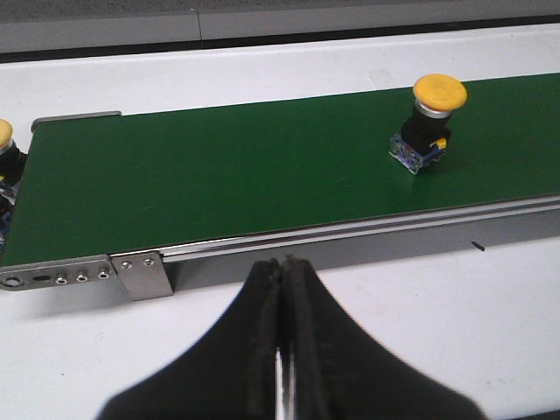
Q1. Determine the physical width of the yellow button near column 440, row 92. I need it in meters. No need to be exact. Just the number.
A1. 0.04

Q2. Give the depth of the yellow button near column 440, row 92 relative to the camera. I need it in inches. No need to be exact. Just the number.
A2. 12

